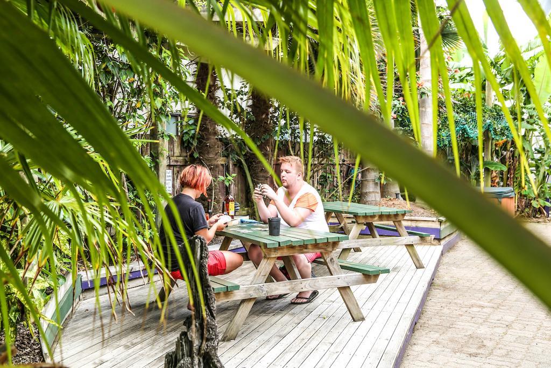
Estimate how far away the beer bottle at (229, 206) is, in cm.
487.5
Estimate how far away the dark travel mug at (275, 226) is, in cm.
390.0
